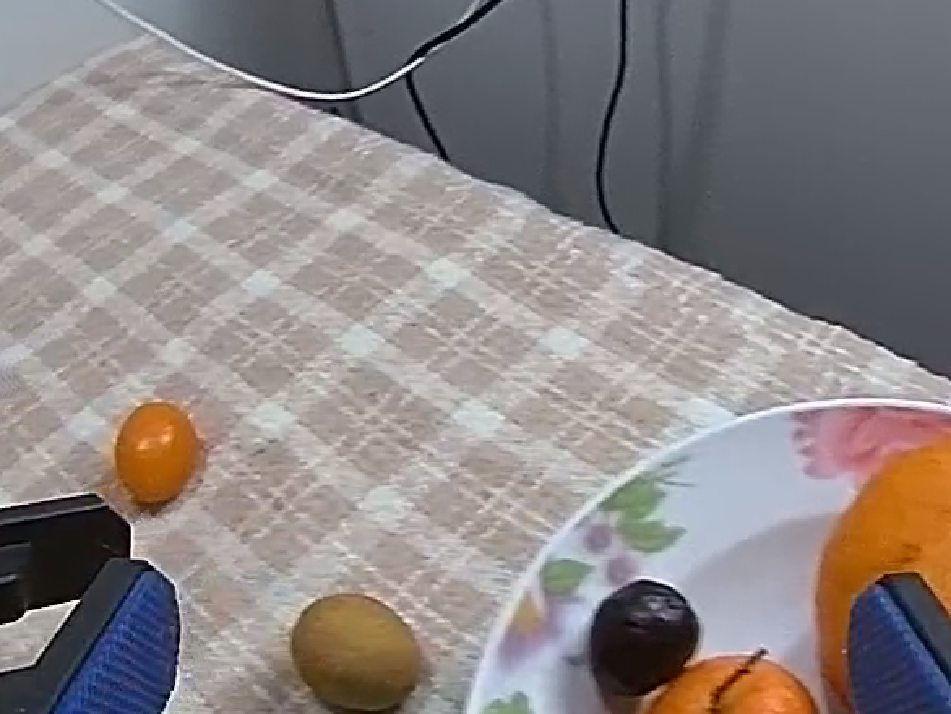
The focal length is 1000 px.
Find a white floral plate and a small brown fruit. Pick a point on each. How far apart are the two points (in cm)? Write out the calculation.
White floral plate: at (727, 516), depth ≈ 22.5 cm
Small brown fruit: at (357, 654), depth ≈ 20.9 cm
Gap in the image plane ≈ 8.8 cm
Depth gap = 22.5 - 20.9 = 1.6 cm
Distance = sqrt(gap in the image plane^2 + depth gap^2) = sqrt(8.8^2 + 1.6^2) = 8.9 cm
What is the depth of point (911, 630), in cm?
10.0
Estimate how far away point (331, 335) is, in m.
0.308
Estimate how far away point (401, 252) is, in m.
0.331
